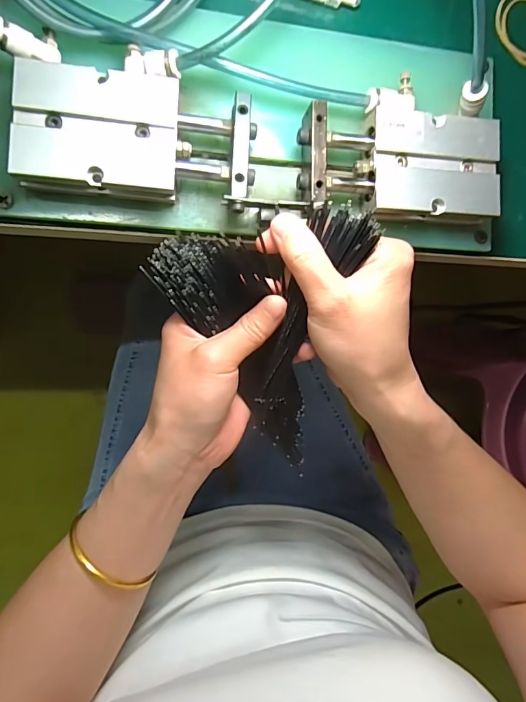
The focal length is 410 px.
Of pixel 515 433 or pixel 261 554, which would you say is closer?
pixel 261 554

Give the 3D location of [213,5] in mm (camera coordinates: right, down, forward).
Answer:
(-28, -194, 222)

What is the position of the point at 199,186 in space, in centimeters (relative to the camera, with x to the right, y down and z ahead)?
(-3.4, -8.9, 21.7)

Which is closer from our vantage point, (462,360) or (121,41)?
(121,41)

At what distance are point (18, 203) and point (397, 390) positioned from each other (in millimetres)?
215

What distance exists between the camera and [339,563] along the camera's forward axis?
0.352 meters

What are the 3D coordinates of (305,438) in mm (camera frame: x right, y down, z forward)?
(43, 87, 418)

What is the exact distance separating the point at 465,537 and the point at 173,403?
0.208 m

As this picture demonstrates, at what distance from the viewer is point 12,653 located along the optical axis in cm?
23.0

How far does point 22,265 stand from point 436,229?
85.5 cm

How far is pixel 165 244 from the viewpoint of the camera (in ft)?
0.734

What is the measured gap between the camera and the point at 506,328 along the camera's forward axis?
817 millimetres

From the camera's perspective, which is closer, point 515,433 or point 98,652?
point 98,652

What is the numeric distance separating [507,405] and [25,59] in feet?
2.288

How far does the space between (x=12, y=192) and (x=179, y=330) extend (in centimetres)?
10.7

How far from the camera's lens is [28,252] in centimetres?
83.9

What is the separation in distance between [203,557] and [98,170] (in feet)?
0.970

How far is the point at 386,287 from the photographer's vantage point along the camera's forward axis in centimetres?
20.4

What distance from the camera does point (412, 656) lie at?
21.1 cm

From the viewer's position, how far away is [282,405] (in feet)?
0.850

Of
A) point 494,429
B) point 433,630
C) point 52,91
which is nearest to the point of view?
point 52,91

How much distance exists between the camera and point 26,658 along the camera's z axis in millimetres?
229

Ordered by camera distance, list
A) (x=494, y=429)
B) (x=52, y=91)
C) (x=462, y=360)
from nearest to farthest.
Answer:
(x=52, y=91) → (x=494, y=429) → (x=462, y=360)
